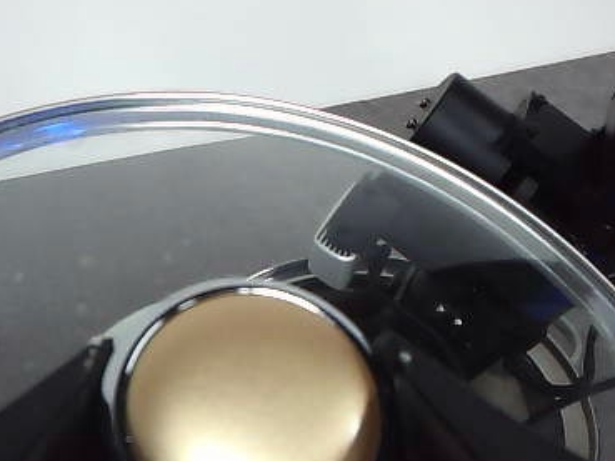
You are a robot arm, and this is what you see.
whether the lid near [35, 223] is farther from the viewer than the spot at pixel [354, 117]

nope

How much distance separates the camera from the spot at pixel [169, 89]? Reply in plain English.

From where the picture was taken, the spot at pixel [169, 89] is about 86.6 cm away.

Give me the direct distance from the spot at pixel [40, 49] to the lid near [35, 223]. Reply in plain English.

Measured point to point, the spot at pixel [40, 49] and the lid near [35, 223] are 18.6 cm apart.

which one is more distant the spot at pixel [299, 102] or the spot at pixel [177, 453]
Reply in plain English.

From the camera's viewpoint, the farther of the spot at pixel [299, 102] and the spot at pixel [177, 453] is the spot at pixel [299, 102].

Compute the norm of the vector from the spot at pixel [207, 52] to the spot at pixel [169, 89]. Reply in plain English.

Going straight from the spot at pixel [207, 52] to the spot at pixel [169, 89] covers 6.1 cm.

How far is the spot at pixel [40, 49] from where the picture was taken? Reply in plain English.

Measured from the camera, the spot at pixel [40, 49] is 77.6 cm away.

